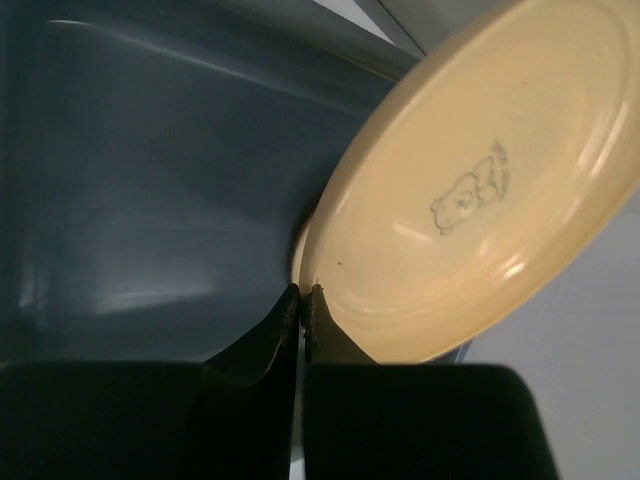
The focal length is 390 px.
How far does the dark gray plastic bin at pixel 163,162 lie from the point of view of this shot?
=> 33.7 centimetres.
